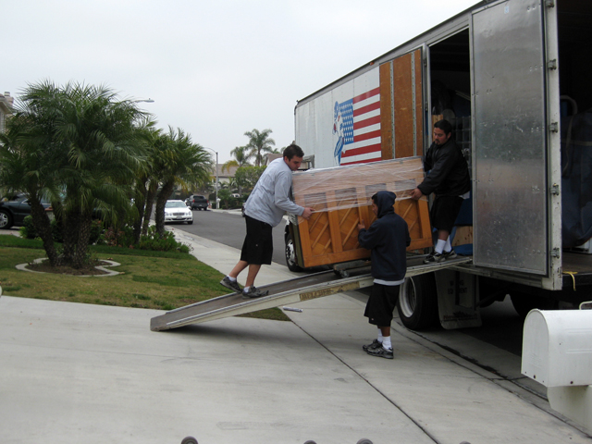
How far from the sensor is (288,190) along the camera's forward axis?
587 centimetres

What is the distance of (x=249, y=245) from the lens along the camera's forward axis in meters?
6.08

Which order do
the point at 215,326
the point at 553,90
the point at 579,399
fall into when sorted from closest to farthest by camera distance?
1. the point at 579,399
2. the point at 553,90
3. the point at 215,326

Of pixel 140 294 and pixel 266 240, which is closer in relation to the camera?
pixel 266 240

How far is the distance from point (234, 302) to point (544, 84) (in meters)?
3.68

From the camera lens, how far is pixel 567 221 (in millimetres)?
6344

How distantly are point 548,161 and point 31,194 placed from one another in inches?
307

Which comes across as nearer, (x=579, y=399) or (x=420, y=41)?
(x=579, y=399)

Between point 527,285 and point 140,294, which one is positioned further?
point 140,294

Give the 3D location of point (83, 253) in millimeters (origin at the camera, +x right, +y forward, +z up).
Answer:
(-3764, 9930, -566)

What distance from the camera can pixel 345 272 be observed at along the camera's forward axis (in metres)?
6.18

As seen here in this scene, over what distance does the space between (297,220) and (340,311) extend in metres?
3.03

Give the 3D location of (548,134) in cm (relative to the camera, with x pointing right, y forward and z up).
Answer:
(214, 474, 74)

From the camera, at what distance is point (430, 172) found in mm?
6168

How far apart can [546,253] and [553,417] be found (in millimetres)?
1322

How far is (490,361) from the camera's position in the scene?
6027mm

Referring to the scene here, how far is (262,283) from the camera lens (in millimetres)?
10352

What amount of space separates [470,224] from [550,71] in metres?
2.60

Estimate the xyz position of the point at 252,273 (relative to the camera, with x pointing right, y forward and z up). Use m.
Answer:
(-0.48, 6.10, -0.56)

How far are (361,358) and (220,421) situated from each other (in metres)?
2.35

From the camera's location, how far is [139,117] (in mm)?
10227

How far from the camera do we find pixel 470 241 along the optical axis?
6.85 meters

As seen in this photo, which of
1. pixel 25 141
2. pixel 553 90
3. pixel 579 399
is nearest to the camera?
pixel 579 399
